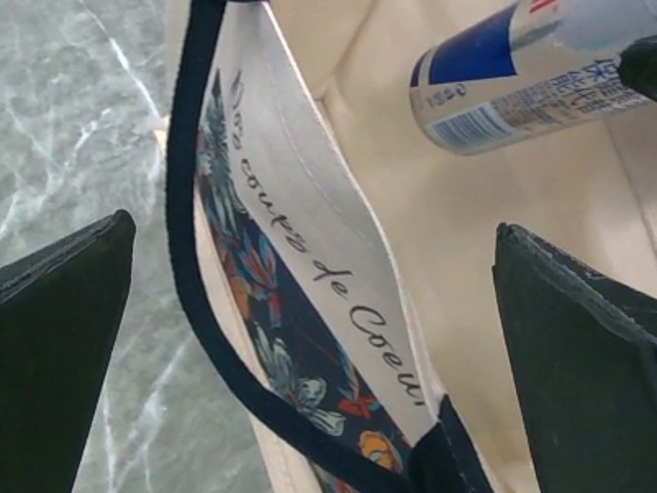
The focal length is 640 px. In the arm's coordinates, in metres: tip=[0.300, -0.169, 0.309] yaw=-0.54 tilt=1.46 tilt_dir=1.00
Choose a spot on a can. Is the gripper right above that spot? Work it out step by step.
Can: at (526, 72)
Going straight down, the gripper lands at: (189, 436)
Offset right in the image: about 0.079 m
Offset up in the image: about 0.081 m
Image right, in the arm's axes = (cos(yaw), sin(yaw)) = (cos(-0.54), sin(-0.54)) = (0.858, -0.514)
Image up, in the arm's axes = (-sin(yaw), cos(yaw)) = (0.514, 0.858)
Move = offset right * image right + offset up * image up = 0.079 * (0.858, -0.514) + 0.081 * (0.514, 0.858) = (0.109, 0.029) m
Goal = tip + move = (0.300, -0.169) + (0.109, 0.029) = (0.409, -0.140) m
Length of the move = sqrt(0.109^2 + 0.029^2) = 0.113 m
Lined up (within 0.02 m)? 0.113 >= 0.02, so no
